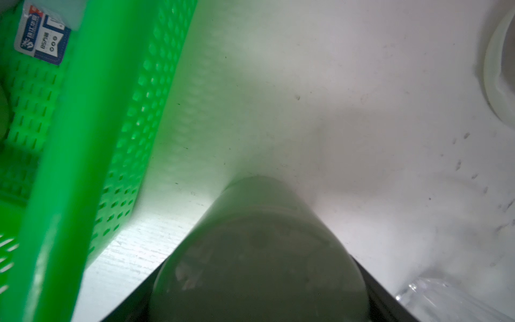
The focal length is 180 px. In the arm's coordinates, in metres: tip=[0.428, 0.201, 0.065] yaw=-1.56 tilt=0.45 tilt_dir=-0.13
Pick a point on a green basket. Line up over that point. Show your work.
Green basket: at (88, 105)
Going straight down, the gripper lands at: (255, 224)
Offset right in the picture ≈ -0.045 m
Offset up in the picture ≈ 0.063 m
Picture right, in the arm's axes = (cos(yaw), sin(yaw)) = (cos(-1.56), sin(-1.56)) = (0.011, -1.000)
Picture up, in the arm's axes = (-sin(yaw), cos(yaw)) = (1.000, 0.011)
Move = offset right × picture right + offset up × picture up = -0.045 × (0.011, -1.000) + 0.063 × (1.000, 0.011) = (0.063, 0.046) m
Target = tip + move = (0.428, 0.201) + (0.063, 0.046) = (0.491, 0.247) m
Distance to move = √(0.063² + 0.046²) = 0.078 m
Lined up to begin with (within 0.02 m)? 0.078 ≥ 0.02, so no
